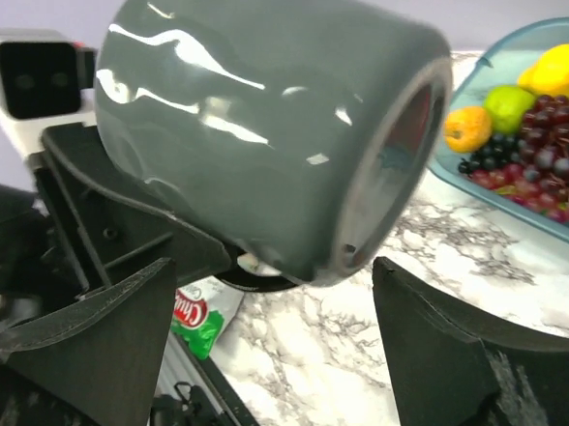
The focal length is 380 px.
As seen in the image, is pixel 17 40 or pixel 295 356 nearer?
pixel 17 40

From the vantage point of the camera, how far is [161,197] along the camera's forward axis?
0.130m

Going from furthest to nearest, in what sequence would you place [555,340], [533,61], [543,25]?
[533,61] → [543,25] → [555,340]

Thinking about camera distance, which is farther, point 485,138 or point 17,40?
point 485,138

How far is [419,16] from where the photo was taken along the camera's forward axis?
0.648 meters

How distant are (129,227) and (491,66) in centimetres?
52.4

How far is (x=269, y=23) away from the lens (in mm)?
99

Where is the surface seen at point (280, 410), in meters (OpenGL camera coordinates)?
(-0.007, -0.301, -0.572)

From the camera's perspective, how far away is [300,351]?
0.596m

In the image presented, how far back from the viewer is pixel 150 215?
19.3 cm

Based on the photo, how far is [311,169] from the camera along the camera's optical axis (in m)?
0.093

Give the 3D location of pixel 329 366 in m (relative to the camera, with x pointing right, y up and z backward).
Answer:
(0.066, -0.226, -0.553)

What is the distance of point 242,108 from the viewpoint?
9.8cm

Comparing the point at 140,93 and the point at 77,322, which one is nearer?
the point at 77,322

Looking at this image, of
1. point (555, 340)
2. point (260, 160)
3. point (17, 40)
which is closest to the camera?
point (555, 340)

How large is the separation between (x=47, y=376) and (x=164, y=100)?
7.4cm

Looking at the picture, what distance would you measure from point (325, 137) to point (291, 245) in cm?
3.1

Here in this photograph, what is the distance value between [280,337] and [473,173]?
15.40 inches

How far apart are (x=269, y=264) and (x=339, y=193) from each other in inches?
1.40

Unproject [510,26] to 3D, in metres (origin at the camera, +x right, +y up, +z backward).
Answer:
(0.336, 0.278, -0.557)

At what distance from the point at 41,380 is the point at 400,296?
8.8cm

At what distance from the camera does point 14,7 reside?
544 mm

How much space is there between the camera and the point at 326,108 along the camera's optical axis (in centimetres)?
9.1
